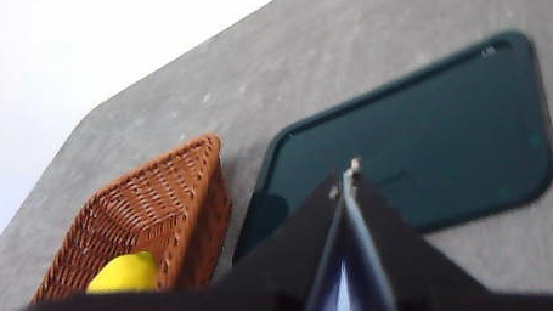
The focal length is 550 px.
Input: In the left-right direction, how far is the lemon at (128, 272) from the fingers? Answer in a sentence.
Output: Laterally, the lemon at (128, 272) lies away from the gripper tips by 0.171 m left.
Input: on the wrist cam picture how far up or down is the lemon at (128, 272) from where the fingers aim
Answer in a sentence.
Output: The gripper's vertical error to the lemon at (128, 272), expressed in its own frame, is 0.229 m down.
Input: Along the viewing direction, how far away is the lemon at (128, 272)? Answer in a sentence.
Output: The z-distance from the camera to the lemon at (128, 272) is 0.436 m.
